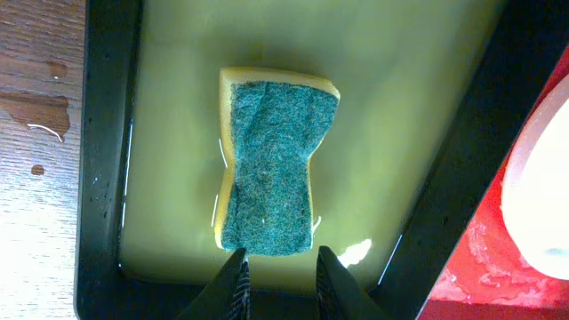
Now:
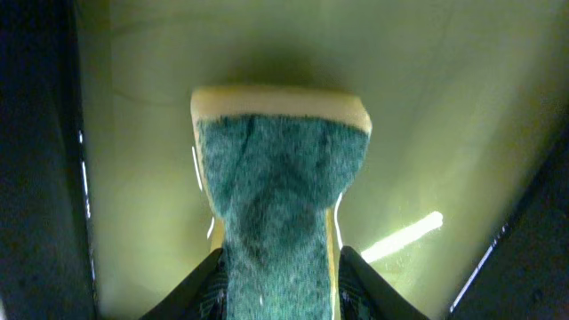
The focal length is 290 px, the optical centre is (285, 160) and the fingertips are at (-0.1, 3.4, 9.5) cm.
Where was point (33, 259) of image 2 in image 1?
[95, 186]
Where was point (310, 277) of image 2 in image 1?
[297, 207]
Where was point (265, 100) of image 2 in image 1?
[273, 78]
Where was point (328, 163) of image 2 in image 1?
[313, 115]
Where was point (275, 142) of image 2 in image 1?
[281, 99]
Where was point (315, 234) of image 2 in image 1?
[300, 174]
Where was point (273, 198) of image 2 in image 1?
[278, 138]
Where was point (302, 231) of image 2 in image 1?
[293, 169]
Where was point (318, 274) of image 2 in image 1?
[302, 205]
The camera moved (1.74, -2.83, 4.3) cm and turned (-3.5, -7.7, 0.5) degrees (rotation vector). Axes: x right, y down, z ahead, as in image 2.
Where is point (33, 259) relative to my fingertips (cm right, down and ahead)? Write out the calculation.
Same point in image 1: (95, 186)
Lens distortion: small
Corrected for the turn = (95, 186) rotated by (3.5, 7.7, -0.5) degrees = (147, 168)
Disparity in x = 147 - 33 = 114 px
Pixels from centre = 147 - 285 = -138 px
Depth = (focal length * move right - pixels from centre * move ahead) / disparity = (290 * 1.74 - (-138) * 4.3) / 114 = (504.6 - (-593.4)) / 114 = 1098 / 114 = 9.6 cm
Right of the camera = (x - centre x) * depth / focal length = (33 - 285) * 9.6 / 290 = -8.3 cm
Down from the camera = (y - centre y) * depth / focal length = (259 - 160) * 9.6 / 290 = 3.3 cm
Offset = (right, down, depth) - fingertips = (-8.3, 3.3, 9.6) - (-0.1, 3.4, 9.5) = (-8.2, -0.1, 0.1) cm
If I closed now, would that point be between the fingertips? no
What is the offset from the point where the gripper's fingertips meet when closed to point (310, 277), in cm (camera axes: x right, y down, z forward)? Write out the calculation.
Same point in image 1: (297, 207)
Lens distortion: small
Corrected for the turn = (297, 207) rotated by (3.5, 7.7, -0.5) degrees = (337, 189)
Disparity in y = 189 - 277 = -88 px
Pixels from centre = 189 - 160 = 29 px
Depth = (focal length * move down - pixels from centre * move ahead) / disparity = (290 * (-2.83) - 29 * 4.3) / (-88) = (-820.7 - 124.7) / (-88) = -945.4 / (-88) = 10.7 cm
Right of the camera = (x - centre x) * depth / focal length = (310 - 285) * 10.7 / 290 = 0.9 cm
Down from the camera = (y - centre y) * depth / focal length = (277 - 160) * 10.7 / 290 = 4.3 cm
Offset = (right, down, depth) - fingertips = (0.9, 4.3, 10.7) - (-0.1, 3.4, 9.5) = (1.0, 0.9, 1.2) cm
If I closed now, would that point be between the fingertips? maybe
